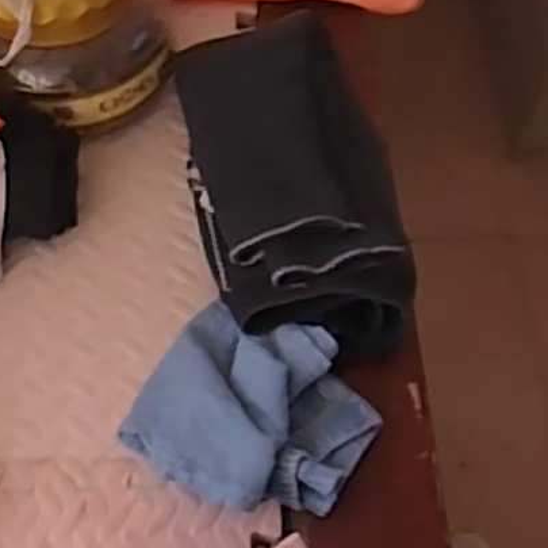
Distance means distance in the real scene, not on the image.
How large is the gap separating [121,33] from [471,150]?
3.088 feet

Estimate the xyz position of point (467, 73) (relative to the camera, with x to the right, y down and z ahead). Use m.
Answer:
(0.345, -0.357, 1.631)

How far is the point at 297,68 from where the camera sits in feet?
2.529

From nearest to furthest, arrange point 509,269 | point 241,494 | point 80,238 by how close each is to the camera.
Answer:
point 241,494
point 80,238
point 509,269

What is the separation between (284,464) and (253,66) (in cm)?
33.7

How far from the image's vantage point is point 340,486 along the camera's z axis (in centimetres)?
62.8

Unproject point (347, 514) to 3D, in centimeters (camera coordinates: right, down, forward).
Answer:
(5.1, 17.0, 64.7)

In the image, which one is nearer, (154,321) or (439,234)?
(154,321)

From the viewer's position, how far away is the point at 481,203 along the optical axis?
1.620 metres

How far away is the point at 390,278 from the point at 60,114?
0.318 m

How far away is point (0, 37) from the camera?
28.81 inches

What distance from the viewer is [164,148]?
832mm

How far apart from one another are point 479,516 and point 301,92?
2.608ft

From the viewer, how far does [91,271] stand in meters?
0.761

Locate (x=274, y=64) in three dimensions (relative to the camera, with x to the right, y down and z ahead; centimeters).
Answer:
(0.0, -17.8, 77.1)

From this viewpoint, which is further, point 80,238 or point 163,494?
point 80,238

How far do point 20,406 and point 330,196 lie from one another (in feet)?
0.948

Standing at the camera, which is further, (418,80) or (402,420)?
(418,80)

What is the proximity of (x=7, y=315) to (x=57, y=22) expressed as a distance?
9.51 inches

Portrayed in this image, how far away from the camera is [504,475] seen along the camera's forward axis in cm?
133.6

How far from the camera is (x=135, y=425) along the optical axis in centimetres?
65.9

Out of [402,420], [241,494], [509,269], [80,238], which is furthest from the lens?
[509,269]

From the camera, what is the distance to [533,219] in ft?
5.269
